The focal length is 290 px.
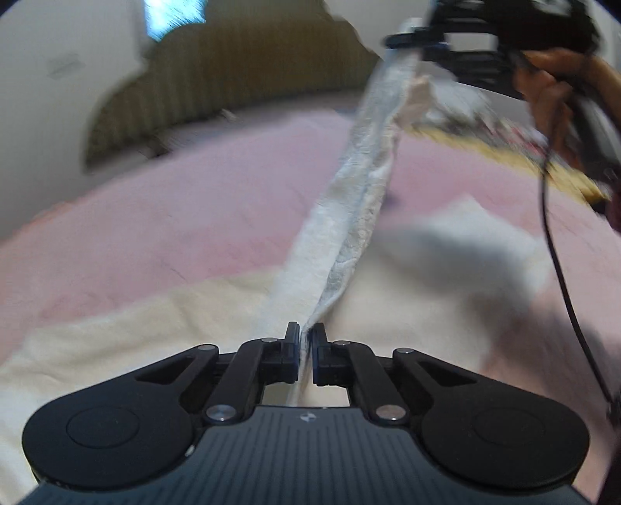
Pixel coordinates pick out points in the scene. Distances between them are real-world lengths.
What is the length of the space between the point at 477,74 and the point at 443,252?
196 millimetres

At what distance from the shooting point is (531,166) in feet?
1.852

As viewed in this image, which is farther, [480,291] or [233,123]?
[233,123]

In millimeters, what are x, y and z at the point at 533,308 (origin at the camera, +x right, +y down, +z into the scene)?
(227, 49, 223)

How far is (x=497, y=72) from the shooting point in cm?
18.5

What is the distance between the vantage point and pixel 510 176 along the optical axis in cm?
48.4

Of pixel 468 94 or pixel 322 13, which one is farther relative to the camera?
pixel 322 13

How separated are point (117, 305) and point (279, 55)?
1.648m

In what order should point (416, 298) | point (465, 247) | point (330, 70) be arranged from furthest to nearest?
point (330, 70)
point (465, 247)
point (416, 298)

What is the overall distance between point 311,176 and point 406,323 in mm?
341

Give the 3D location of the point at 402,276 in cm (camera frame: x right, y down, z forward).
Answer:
(9.2, 1.6, 27.2)

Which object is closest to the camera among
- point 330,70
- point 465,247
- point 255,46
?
point 465,247

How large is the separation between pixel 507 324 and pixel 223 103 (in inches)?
61.90

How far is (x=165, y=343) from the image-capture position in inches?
8.76

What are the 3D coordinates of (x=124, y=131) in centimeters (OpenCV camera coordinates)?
(-88.0, -62.0, 110.1)

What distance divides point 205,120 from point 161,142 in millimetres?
305

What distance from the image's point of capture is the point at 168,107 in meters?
1.186

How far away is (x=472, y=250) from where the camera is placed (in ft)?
0.977

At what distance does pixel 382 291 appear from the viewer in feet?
0.848

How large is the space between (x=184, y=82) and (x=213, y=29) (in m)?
0.338

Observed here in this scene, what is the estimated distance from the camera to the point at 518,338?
0.663 ft

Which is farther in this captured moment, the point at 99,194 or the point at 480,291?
the point at 99,194

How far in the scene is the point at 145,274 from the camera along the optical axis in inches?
12.00
